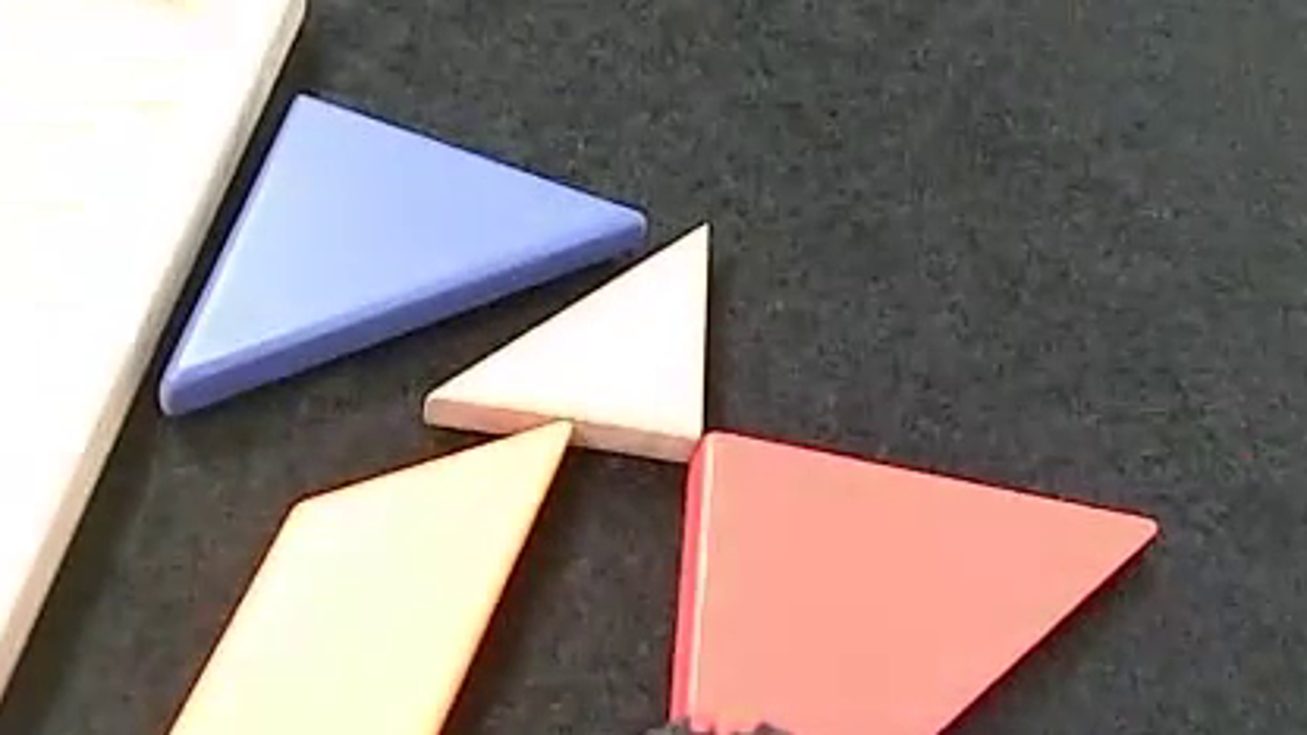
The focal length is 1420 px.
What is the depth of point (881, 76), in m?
0.222
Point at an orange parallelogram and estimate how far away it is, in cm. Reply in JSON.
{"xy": [334, 648], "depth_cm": 15.7}
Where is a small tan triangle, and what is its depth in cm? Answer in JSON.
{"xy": [601, 365], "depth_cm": 18.2}
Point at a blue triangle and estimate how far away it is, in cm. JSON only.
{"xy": [366, 240], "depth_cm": 17.6}
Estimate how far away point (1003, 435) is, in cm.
20.4
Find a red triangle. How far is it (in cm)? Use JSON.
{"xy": [859, 601], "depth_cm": 17.9}
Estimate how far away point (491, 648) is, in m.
0.168
